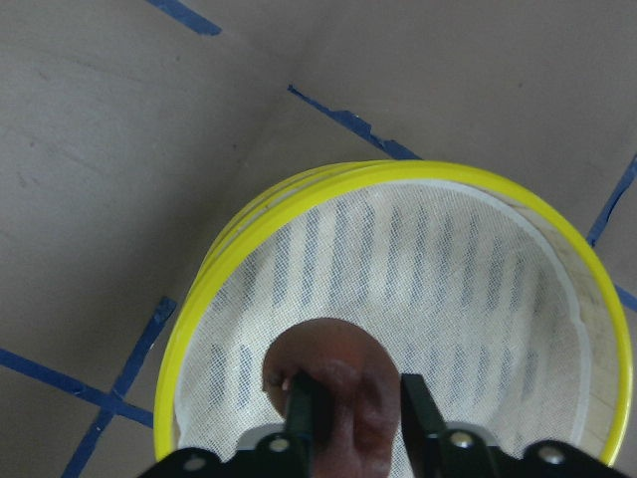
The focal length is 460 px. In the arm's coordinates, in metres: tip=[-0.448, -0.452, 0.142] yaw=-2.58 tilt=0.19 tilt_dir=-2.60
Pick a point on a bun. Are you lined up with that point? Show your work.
Bun: pixel (328, 359)
Going straight down, the gripper lands at: (357, 406)
Offset right in the image ≈ -0.009 m
Offset up in the image ≈ 0.018 m
Image right, in the arm's axes = (cos(yaw), sin(yaw)) = (cos(-2.58), sin(-2.58)) = (-0.846, -0.533)
Image up, in the arm's axes = (-sin(yaw), cos(yaw)) = (0.533, -0.846)
Move = offset right · image right + offset up · image up = -0.009 · (-0.846, -0.533) + 0.018 · (0.533, -0.846) = (0.017, -0.010) m
Goal = tip + move = (-0.448, -0.452) + (0.017, -0.010) = (-0.431, -0.462) m
Length of the move = √(0.017² + (-0.010)²) = 0.01972 m
Lined up (within 0.02 m)? 0.01972 < 0.02, so yes
